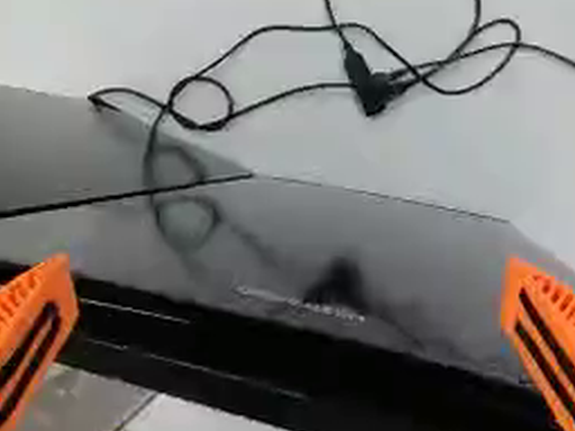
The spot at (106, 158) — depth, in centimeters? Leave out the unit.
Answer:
67.2
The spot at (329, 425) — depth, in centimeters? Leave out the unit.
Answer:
23.9
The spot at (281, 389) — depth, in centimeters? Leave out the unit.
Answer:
24.2
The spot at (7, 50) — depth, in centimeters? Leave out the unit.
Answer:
117.3
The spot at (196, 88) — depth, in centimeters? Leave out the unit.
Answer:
108.2
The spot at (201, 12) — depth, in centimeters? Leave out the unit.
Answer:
106.4
